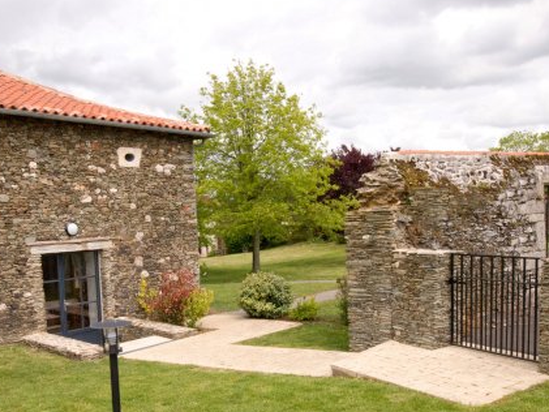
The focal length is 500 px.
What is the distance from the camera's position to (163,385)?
754 cm

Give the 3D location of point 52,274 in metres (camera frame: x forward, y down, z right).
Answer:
(11.71, 1.58, -5.09)

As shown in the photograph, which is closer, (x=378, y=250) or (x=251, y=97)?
(x=378, y=250)

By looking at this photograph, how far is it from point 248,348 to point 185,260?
411 cm

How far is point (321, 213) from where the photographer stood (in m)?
21.5

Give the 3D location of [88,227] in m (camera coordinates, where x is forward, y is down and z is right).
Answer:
(11.79, 0.51, -4.32)

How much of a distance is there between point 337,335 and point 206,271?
16510 millimetres

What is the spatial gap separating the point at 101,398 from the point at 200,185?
45.9 feet

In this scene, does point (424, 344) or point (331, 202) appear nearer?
point (424, 344)

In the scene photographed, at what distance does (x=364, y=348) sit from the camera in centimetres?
927

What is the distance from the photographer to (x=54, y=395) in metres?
7.34

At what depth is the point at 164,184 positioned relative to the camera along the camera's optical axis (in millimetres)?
13121

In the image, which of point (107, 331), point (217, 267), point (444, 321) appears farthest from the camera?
point (217, 267)

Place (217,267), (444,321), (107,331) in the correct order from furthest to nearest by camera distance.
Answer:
(217,267) → (444,321) → (107,331)

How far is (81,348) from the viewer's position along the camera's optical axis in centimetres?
984

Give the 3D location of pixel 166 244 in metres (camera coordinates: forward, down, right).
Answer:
(13.20, 1.02, -2.82)

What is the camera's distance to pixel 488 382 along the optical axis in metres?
6.30

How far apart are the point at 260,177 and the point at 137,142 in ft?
28.8

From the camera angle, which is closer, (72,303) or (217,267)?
(72,303)

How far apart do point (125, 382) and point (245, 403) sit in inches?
93.4

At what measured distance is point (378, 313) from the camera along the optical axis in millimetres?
9035

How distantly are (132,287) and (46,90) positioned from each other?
533cm

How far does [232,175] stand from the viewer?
2108 cm
